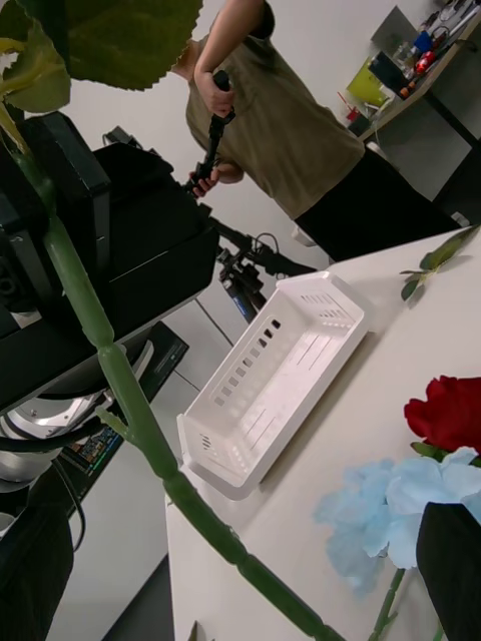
Along the camera's viewing axis, pixel x=139, y=535 is 8 ft out.
Pixel x=412, y=143 lies at roughly 8 ft from the camera.
In this image, the depth of pixel x=321, y=283 is roughly 2 ft.
Along the camera's viewing axis, pixel x=343, y=24 is 7 ft out.
From the lens, pixel x=278, y=343 is about 3 ft away.
The camera is separated from pixel x=363, y=21 by 8 ft.
The estimated distance from pixel x=343, y=24 to pixel x=412, y=143 is 3 ft.
